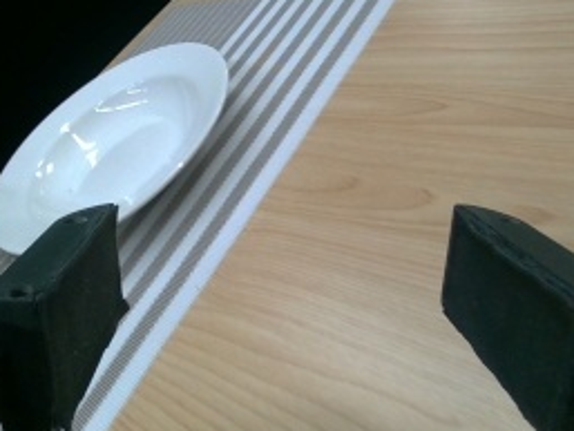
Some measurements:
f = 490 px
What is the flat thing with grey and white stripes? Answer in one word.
Cloth

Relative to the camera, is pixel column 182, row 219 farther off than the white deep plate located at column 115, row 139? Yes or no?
no

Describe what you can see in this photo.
A shiny white dish sits on a grey and white striped cloth laid over a light wooden surface. The dark jaws of a gripper reach in from the left and right, with bare wood between them. The top left corner of the view is black.

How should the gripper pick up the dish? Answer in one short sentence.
Grip it gently by the rim and keep it level, as it looks smooth and may be breakable.

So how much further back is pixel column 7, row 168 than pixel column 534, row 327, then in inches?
12.1 inches

